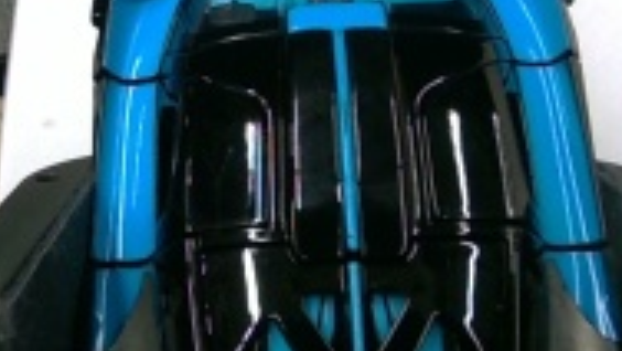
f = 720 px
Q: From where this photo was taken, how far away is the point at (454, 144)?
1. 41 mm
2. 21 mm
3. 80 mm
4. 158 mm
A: 3. 80 mm
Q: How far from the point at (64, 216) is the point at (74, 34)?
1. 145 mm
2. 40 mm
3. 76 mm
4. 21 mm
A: 1. 145 mm
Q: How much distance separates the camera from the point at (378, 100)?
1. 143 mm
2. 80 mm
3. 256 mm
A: 2. 80 mm
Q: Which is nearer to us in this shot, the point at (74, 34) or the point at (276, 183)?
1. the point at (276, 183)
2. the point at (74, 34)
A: 1. the point at (276, 183)
